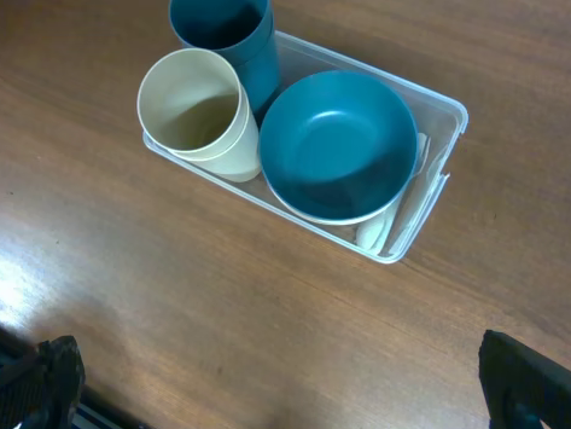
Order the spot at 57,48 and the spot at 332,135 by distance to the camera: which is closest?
The spot at 332,135.
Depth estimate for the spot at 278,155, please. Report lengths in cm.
Roughly 46.4 cm.
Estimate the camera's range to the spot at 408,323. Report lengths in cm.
Roughly 46.9 cm.
